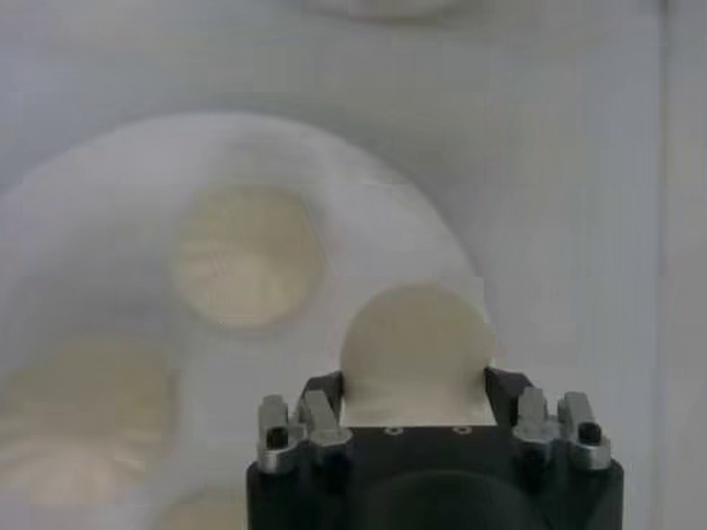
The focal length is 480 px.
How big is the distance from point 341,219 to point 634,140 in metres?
0.28

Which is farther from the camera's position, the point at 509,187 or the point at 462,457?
the point at 509,187

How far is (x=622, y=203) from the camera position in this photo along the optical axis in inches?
15.25

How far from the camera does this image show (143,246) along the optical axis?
274 mm

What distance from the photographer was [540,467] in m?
0.14

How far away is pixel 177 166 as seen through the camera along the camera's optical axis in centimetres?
27.4

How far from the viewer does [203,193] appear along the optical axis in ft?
0.93

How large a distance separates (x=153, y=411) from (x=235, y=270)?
0.296 ft

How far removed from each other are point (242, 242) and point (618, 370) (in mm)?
318

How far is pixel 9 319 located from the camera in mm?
251

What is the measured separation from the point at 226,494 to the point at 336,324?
4.62 inches

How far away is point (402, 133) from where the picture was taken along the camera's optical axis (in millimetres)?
332

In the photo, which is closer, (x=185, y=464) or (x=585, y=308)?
(x=185, y=464)

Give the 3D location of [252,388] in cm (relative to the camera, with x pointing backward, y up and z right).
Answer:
(-28.9, -7.4, -6.0)

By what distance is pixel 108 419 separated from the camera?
26.5 centimetres

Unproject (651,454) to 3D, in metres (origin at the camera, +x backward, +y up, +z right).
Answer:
(-0.383, -0.164, 0.258)

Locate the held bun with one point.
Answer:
[416,339]

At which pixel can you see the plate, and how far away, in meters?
[104,195], 0.264 meters

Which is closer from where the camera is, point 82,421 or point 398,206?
point 82,421
